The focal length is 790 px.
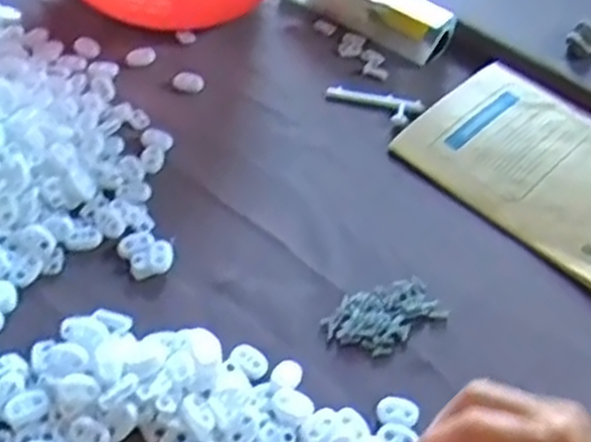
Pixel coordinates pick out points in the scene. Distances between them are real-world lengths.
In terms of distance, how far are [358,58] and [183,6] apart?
6.00 inches

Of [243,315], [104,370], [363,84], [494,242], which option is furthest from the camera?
[363,84]

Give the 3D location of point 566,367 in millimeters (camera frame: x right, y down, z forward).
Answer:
(164, 89, 480)

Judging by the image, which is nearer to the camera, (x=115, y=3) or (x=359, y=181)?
(x=359, y=181)

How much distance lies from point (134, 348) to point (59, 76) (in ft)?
0.847

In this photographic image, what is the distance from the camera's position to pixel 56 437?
1.349 feet

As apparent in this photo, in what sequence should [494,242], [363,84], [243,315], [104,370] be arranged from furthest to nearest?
[363,84], [494,242], [243,315], [104,370]

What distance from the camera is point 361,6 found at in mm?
681

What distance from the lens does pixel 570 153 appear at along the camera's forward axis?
579 millimetres

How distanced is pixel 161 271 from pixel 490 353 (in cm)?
20.8

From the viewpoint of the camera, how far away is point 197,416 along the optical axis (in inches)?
16.35

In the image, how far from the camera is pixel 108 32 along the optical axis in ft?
2.146

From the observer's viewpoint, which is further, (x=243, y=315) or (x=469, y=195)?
(x=469, y=195)

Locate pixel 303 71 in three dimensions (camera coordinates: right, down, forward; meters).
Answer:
(0.007, -0.123, 0.650)

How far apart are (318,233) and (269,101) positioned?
143 millimetres

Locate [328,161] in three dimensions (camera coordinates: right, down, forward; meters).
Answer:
(0.024, -0.044, 0.579)

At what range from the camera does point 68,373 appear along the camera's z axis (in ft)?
1.396

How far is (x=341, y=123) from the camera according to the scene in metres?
0.607

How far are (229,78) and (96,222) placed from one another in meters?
0.184

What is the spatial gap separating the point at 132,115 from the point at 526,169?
0.292 m

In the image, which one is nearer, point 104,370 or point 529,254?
point 104,370

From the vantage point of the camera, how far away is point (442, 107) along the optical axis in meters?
0.620

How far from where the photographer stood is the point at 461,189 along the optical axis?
564mm
